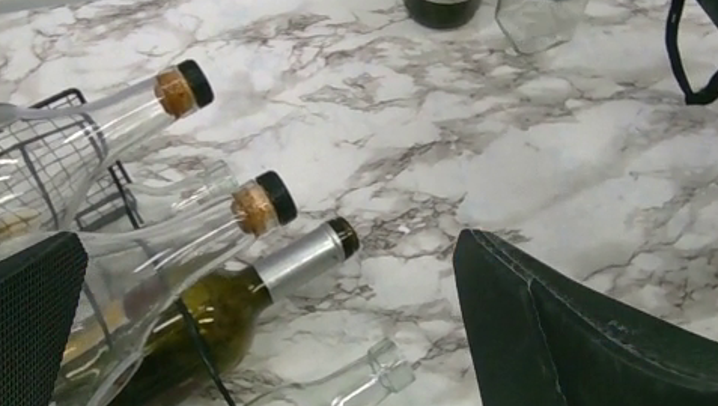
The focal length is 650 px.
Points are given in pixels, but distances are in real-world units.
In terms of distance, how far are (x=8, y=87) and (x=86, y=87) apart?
0.252 ft

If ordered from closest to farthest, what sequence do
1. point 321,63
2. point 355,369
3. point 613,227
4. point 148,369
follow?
point 148,369 < point 355,369 < point 613,227 < point 321,63

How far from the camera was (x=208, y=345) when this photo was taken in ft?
1.285

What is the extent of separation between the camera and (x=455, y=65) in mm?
582

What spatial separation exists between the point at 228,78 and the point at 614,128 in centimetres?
33.0

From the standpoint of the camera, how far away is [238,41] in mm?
597

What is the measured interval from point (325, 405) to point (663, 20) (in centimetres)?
45.8

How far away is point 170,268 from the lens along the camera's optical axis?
1.024ft

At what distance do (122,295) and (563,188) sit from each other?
0.348 m

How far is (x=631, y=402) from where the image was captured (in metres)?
0.080

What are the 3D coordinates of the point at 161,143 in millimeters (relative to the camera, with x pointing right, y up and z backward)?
(-168, 50, -539)

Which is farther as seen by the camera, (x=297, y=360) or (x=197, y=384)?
(x=297, y=360)

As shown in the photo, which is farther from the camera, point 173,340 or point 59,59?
point 59,59

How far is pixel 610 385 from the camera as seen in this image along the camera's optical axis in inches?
3.35

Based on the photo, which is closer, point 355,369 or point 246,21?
point 355,369

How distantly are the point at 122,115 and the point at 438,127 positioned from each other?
0.277 metres

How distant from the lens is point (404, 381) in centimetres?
40.7

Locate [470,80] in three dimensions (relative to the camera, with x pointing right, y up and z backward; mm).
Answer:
(96, 107, -573)

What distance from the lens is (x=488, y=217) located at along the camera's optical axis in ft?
1.659

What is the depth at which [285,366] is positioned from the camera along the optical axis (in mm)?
449

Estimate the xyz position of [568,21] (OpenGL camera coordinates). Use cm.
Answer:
(17.7, 15.5, -56.3)

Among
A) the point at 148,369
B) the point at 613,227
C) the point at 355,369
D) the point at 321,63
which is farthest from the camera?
the point at 321,63

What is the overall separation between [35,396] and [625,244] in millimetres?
454
